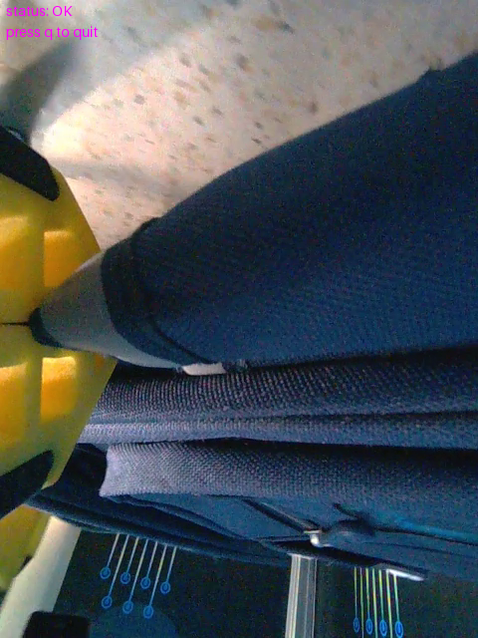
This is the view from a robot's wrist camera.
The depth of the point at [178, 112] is 12.0 centimeters.
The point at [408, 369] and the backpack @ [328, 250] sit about 3.9 centimeters from each other.
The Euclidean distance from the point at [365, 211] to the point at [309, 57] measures 7.7 centimeters.
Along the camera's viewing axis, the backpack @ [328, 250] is 5.2 centimeters out.
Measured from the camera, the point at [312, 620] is 68.7 centimeters away.
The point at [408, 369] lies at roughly 7.8 centimeters from the camera.
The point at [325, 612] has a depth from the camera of 66.3 centimeters.
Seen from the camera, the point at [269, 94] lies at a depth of 11.1 centimeters.
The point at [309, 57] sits 10.2 centimeters from the camera.
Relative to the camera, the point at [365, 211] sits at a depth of 5.0 centimeters.
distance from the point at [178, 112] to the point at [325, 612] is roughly 80.6 centimeters
